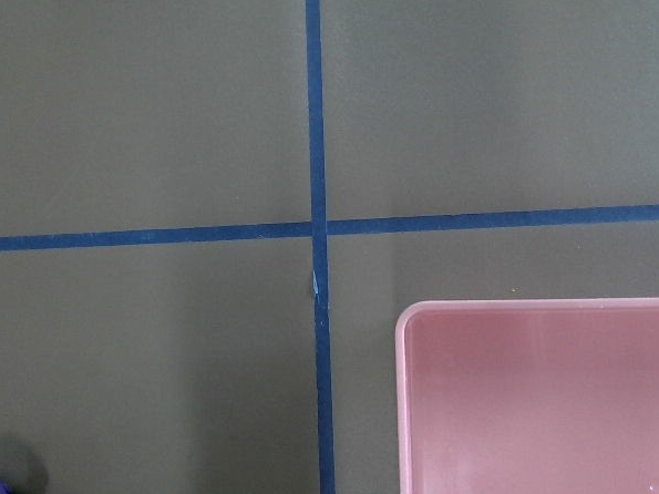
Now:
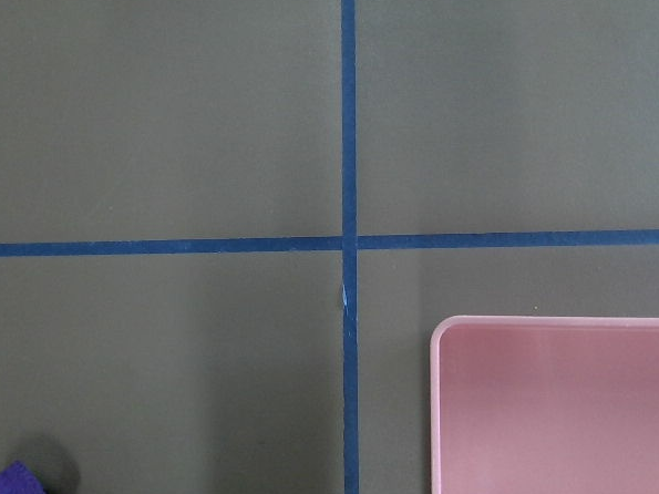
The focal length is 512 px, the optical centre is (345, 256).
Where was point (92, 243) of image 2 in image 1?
[52, 236]
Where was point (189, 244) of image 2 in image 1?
[153, 234]
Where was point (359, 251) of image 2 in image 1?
[329, 237]
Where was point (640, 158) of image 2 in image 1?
[619, 132]
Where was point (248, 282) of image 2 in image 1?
[215, 273]
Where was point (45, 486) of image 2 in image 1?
[10, 488]
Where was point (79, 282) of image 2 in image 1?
[40, 277]
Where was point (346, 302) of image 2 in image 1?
[317, 290]
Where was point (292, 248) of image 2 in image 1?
[260, 236]
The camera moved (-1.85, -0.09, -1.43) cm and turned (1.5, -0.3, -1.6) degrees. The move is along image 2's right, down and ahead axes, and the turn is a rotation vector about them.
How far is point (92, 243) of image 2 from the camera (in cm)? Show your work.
Same point in image 1: (52, 236)
Lens distortion: small
With the camera's turn undone = (52, 236) rotated by (-1.5, 0.3, 1.6) degrees = (56, 241)
Shift in x = 56 - 92 = -36 px
Pixels from centre = 56 - 345 = -289 px
Depth = (focal length * move right - pixels from centre * move ahead) / shift = (512 * (-1.85) - (-289) * (-1.43)) / (-36) = (-947.2 - 413.27) / (-36) = -1360.47 / (-36) = 37.8 cm
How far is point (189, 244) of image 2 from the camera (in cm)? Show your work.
Same point in image 1: (153, 234)
Lens distortion: small
With the camera's turn undone = (153, 234) rotated by (-1.5, 0.3, 1.6) degrees = (157, 242)
Shift in x = 157 - 189 = -32 px
Pixels from centre = 157 - 345 = -188 px
Depth = (focal length * move right - pixels from centre * move ahead) / shift = (512 * (-1.85) - (-188) * (-1.43)) / (-32) = (-947.2 - 268.84) / (-32) = -1216.04 / (-32) = 38.0 cm
